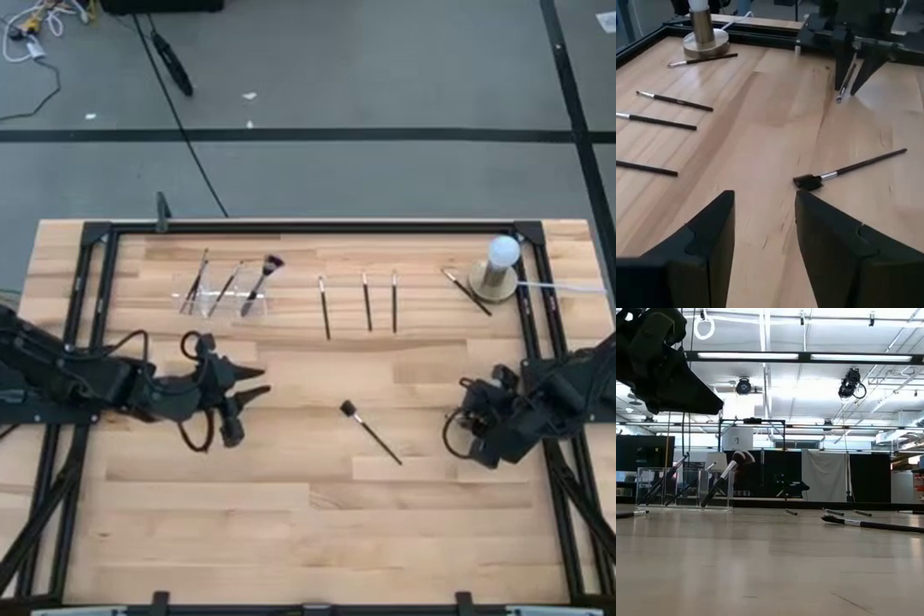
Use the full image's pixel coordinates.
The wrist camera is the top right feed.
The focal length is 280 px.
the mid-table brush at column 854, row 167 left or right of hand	Right.
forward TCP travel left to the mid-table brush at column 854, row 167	20 cm.
